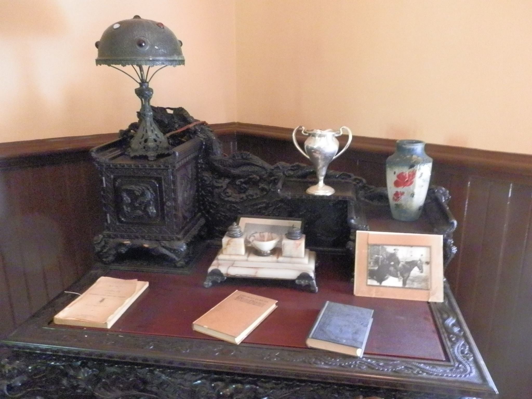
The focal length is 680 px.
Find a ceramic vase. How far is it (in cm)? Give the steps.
Location: (407, 179)
Opposite edges: (405, 220), (411, 140)
Span in the image = √((411 - 405)² + (220 - 140)²) = 80 px
Physical span ≈ 23.4 cm
Distance = focal length × physical span / span in the image = 680 × 23.4 / 80 = 198.9 cm
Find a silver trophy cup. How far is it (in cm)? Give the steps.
Location: (321, 153)
Opposite edges: (319, 194), (322, 130)
Span in the image = √((322 - 319)² + (194 - 130)²) = 64 px
Physical span ≈ 18.8 cm
Distance = focal length × physical span / span in the image = 680 × 18.8 / 64 = 199.8 cm
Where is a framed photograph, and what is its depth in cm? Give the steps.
Location: (398, 265)
Opposite edges: (355, 260), (442, 272)
Span in the image = √((442 - 355)² + (272 - 260)²) = 88 px
Physical span ≈ 24.3 cm
Distance = focal length × physical span / span in the image = 680 × 24.3 / 88 = 187.8 cm
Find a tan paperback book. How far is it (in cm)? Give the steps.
Location: (101, 303)
Opposite edges: (56, 323), (147, 282)
Span in the image = √((147 - 56)² + (323 - 282)²) = 100 px
Physical span ≈ 27.3 cm
Distance = focal length × physical span / span in the image = 680 × 27.3 / 100 = 185.6 cm
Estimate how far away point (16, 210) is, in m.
2.19
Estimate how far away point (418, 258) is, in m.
1.88
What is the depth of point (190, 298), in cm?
189.7
